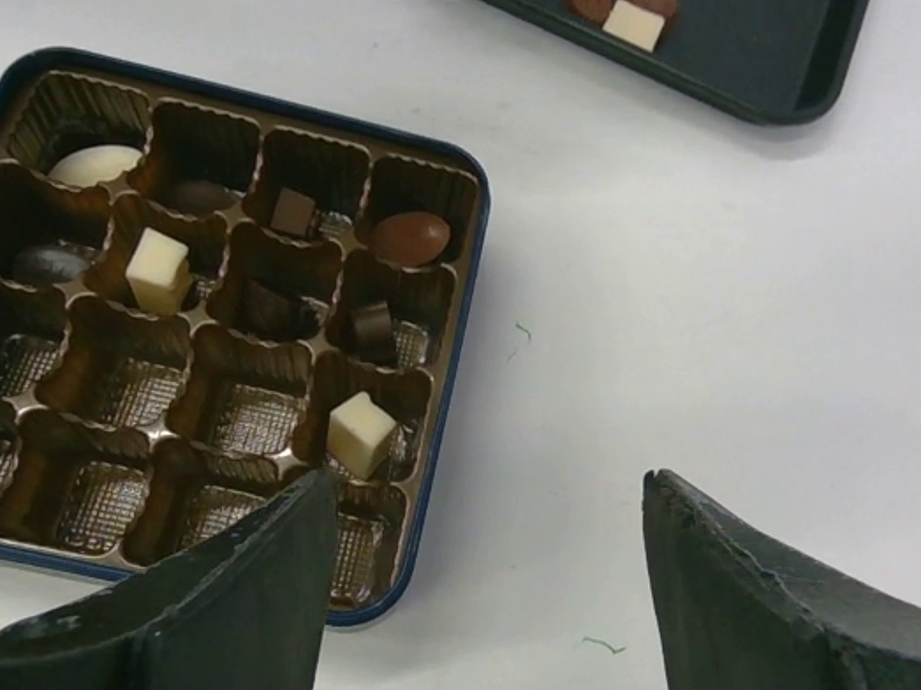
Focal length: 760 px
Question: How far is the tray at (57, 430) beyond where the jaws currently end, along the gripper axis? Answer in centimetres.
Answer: Approximately 7.3 cm

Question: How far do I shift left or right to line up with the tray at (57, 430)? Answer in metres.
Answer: Left 0.148 m

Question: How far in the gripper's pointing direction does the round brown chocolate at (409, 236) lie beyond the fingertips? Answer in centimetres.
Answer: Approximately 17.4 cm

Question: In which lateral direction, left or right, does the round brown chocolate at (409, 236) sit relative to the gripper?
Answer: Left

